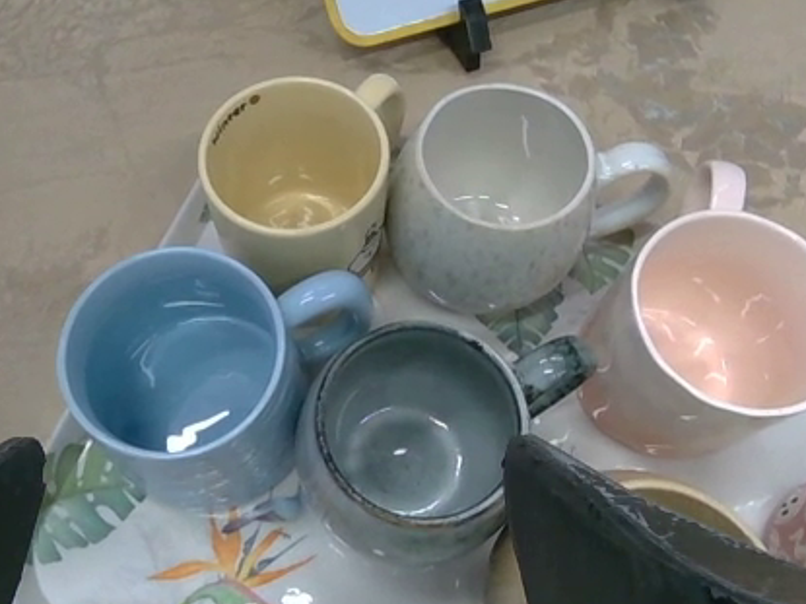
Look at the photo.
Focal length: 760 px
How far should you strafe to line up with the off-white cup at [296, 148]? Answer in cm.
Answer:
0.2 centimetres right
Measure how far the pink cup at [723, 336] is from the gripper's fingertips. Answer in cm.
Answer:
28.2 centimetres
How far do the fingertips need to slide left or right to match up with the light blue cup at [179, 352]? Answer in cm.
Answer:
5.5 centimetres left
Question for the scene: gripper goes 9 centimetres ahead in its facing direction — is the light blue cup at [179, 352] still beyond it? Yes or no?
Answer:
yes
How far forward along the gripper's axis does the off-white cup at [296, 148] sit relative to the gripper's fingertips? Answer in cm.
Answer:
22.4 centimetres
